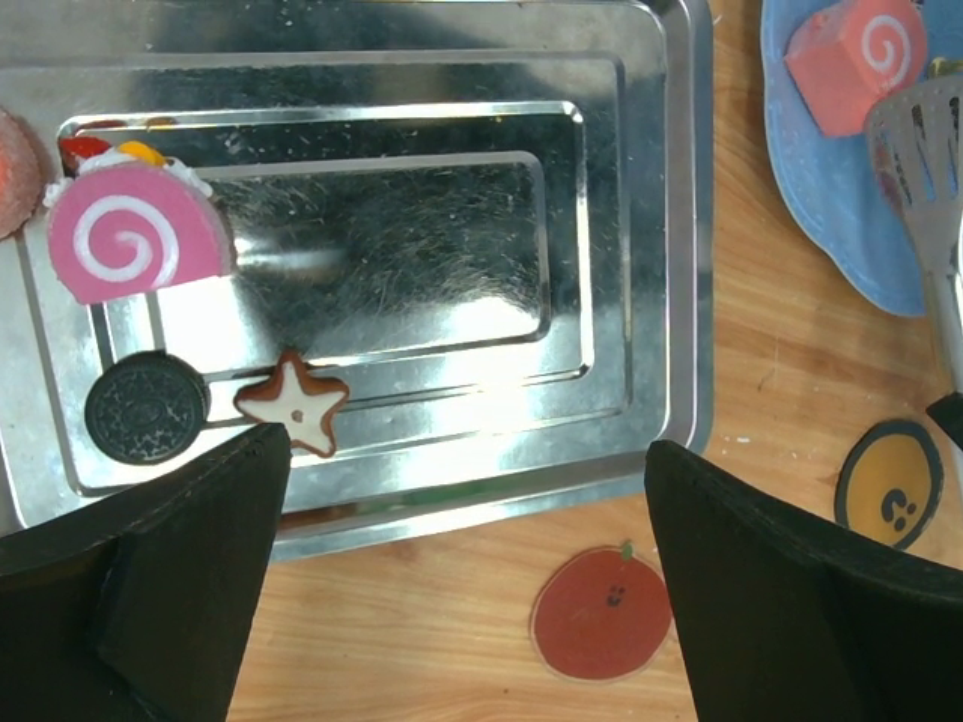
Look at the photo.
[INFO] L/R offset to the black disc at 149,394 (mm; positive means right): -132
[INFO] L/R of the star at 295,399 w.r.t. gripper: left
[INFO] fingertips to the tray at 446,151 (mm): 184
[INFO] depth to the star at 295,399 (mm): 283
